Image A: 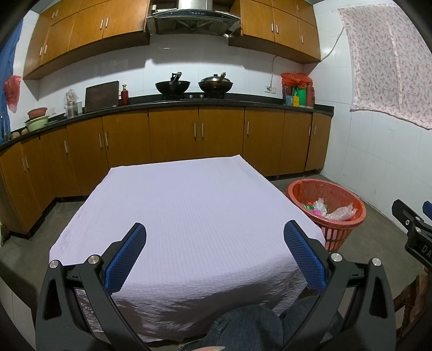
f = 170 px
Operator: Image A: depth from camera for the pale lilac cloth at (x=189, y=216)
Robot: It's about 36.4 cm away.
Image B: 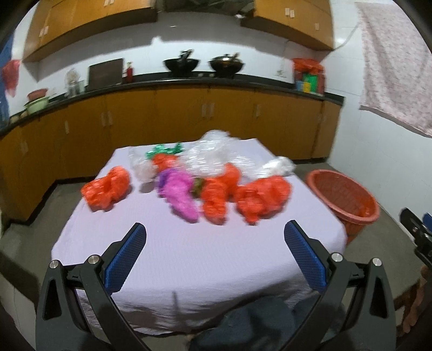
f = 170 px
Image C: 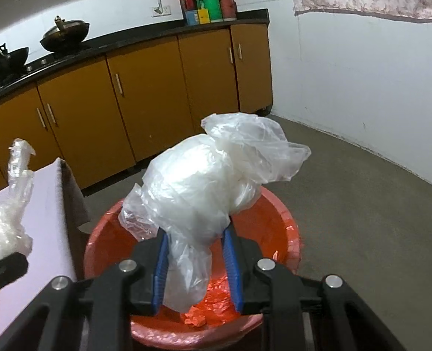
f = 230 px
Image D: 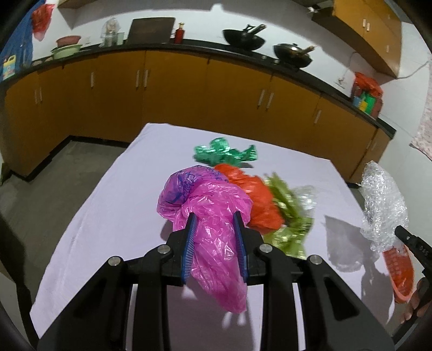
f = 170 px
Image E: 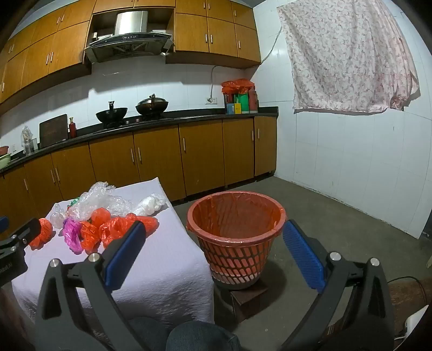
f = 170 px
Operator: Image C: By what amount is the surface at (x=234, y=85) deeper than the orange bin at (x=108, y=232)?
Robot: By about 115.4 cm.
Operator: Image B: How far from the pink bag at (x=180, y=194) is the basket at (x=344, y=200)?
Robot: Close to 56.9 cm.
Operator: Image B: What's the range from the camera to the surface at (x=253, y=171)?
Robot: Close to 37.3 cm.
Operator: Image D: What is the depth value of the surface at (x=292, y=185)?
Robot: Roughly 33.4 cm.
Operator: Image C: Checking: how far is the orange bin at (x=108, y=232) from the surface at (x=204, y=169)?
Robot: Best guess: 27.0 cm.
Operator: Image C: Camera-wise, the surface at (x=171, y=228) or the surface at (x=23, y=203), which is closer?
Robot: The surface at (x=171, y=228) is nearer the lens.
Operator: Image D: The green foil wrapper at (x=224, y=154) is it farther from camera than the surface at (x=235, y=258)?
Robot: Yes
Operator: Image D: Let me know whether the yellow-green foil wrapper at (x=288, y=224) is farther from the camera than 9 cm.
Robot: Yes
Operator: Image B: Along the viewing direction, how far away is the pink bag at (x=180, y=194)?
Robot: Estimated at 25.8 cm.
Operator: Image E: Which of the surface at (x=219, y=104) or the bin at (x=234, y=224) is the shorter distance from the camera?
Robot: Should be the bin at (x=234, y=224).
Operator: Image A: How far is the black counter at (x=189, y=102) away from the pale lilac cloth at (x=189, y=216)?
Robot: Straight line: 99.8 cm.
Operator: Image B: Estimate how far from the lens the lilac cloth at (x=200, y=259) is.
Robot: 21.0 cm from the camera.
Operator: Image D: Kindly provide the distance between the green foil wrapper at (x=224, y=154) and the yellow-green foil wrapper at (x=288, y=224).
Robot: About 17.1 cm.
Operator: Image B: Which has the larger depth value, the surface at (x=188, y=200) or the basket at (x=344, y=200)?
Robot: The basket at (x=344, y=200) is more distant.
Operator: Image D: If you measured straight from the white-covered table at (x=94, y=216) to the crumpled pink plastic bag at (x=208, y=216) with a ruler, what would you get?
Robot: About 17.3 cm, straight-line.
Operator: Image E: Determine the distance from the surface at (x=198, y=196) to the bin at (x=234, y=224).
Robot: Estimated: 104.9 cm.
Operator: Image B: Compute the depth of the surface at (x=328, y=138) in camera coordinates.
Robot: The surface at (x=328, y=138) sits about 151.2 cm away.
